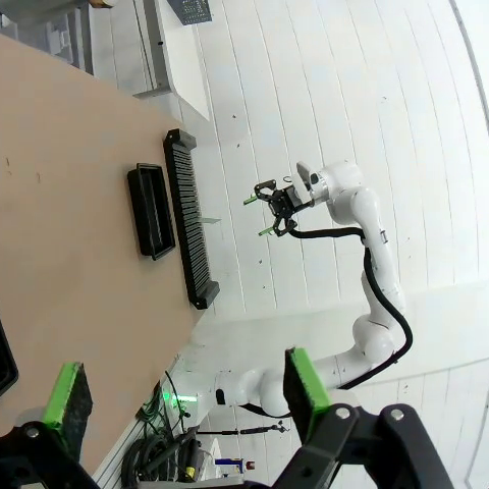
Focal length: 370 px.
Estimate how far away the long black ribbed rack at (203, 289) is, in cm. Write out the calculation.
True span ≈ 47.2 cm
Opposite edges: (177, 130), (205, 308)
Span in the image = sqrt((205 - 177)^2 + (308 - 130)^2) = 180 px
Depth = focal length * true span / span in the image = 370 * 47.2 / 180 = 97.0 cm
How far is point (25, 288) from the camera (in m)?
0.38
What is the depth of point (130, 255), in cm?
65.9
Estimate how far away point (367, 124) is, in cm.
182.0
